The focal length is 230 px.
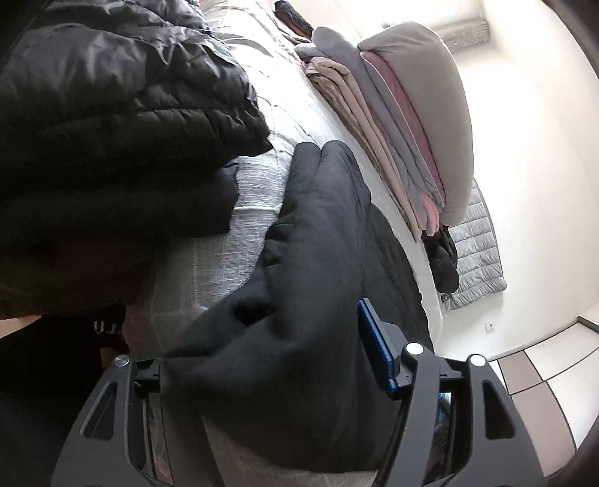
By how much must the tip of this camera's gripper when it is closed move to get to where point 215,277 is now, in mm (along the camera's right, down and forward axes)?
(-55, -14, 16)

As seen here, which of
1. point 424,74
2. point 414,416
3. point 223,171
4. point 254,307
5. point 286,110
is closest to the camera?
point 414,416

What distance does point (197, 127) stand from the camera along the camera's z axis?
3.54 inches

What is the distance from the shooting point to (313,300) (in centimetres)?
9.5

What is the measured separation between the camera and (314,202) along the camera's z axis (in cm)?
14.9

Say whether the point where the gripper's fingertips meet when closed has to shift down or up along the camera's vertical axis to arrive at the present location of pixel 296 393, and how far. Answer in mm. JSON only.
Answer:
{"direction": "down", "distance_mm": 21}

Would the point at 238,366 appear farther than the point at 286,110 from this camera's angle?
No

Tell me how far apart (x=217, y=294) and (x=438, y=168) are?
0.91m

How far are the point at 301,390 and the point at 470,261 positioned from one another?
7.228 ft

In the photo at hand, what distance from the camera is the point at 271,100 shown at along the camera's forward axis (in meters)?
0.23

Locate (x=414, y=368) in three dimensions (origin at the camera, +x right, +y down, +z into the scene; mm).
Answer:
(42, 44, 66)

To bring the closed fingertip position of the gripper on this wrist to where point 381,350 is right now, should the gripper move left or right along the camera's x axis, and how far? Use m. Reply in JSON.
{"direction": "right", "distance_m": 0.034}

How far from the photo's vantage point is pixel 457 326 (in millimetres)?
1736

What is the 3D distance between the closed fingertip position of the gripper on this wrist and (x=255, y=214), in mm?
74

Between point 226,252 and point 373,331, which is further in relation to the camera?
point 226,252

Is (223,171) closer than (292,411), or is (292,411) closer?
(292,411)

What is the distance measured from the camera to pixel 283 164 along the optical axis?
0.20 meters

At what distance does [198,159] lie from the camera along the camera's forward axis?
105 millimetres

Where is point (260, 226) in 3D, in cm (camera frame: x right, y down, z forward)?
(-2.7, -1.4, 16.5)

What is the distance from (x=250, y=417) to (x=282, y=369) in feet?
0.07

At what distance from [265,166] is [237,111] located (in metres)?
0.08

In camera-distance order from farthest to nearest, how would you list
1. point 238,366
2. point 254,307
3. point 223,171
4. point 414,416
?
point 223,171, point 254,307, point 238,366, point 414,416

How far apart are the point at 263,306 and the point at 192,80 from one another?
111mm

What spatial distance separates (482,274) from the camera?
61.89 inches

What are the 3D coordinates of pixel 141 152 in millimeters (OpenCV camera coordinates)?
(-65, -39, 74)

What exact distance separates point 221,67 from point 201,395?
149 mm

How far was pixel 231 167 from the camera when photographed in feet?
0.50
